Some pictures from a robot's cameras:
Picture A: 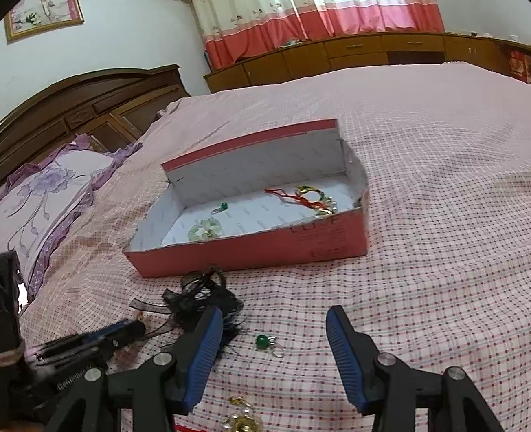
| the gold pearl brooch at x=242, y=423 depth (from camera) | 11.7 centimetres. |
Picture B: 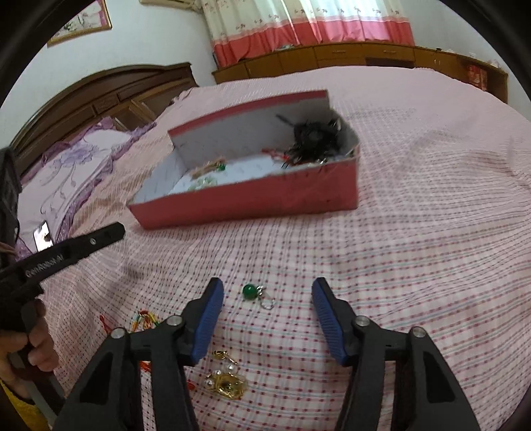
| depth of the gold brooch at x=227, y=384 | 9.2 centimetres. |
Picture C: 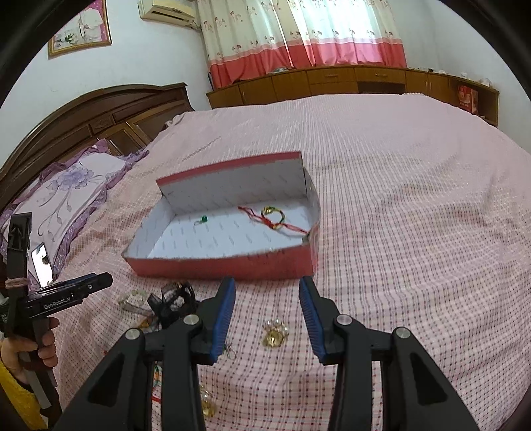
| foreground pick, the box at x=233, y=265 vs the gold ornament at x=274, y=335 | The gold ornament. |
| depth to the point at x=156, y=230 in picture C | 33.8 centimetres. |
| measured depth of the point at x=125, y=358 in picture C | 4.9 centimetres. |
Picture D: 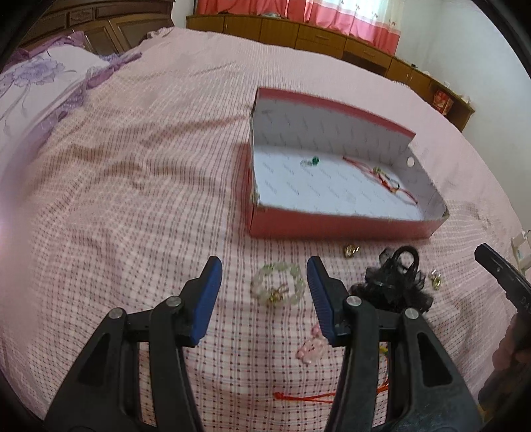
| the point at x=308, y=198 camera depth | 23.0 centimetres. |
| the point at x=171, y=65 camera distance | 47.5 centimetres. |
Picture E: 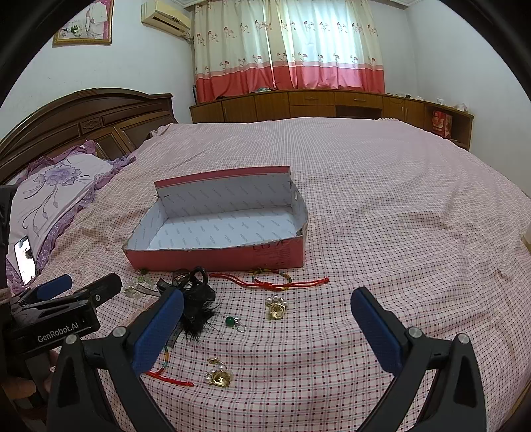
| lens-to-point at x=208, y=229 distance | 35.8 centimetres. |
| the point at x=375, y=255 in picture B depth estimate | 13.1 centimetres. |
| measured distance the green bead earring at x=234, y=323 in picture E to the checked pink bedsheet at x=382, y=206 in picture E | 31.8 centimetres. |
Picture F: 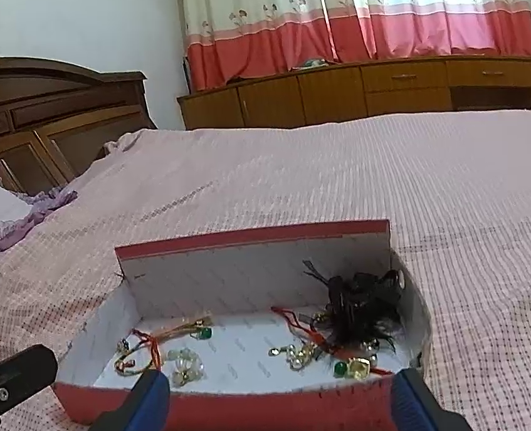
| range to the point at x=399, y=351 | 27.1 centimetres. |
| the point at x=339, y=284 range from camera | 32.8 centimetres. |
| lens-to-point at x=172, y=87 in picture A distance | 154.3 centimetres. |
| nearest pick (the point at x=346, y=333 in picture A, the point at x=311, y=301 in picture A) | The point at x=346, y=333 in picture A. |
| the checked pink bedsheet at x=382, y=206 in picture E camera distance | 33.5 centimetres. |
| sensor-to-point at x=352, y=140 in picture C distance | 44.1 centimetres. |
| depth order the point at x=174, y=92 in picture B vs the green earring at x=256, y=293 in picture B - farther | The point at x=174, y=92 in picture B. |
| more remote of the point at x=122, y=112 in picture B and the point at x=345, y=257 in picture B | The point at x=122, y=112 in picture B. |
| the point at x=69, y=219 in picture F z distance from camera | 75.3 centimetres. |
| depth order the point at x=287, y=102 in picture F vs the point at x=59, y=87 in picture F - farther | The point at x=287, y=102 in picture F. |
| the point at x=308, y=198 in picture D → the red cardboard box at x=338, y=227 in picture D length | 6.5 centimetres. |
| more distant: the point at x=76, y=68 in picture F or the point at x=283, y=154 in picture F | The point at x=76, y=68 in picture F. |
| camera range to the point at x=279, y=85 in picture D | 44.4 centimetres. |
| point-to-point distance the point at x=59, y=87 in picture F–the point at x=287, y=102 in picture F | 133.2 centimetres. |
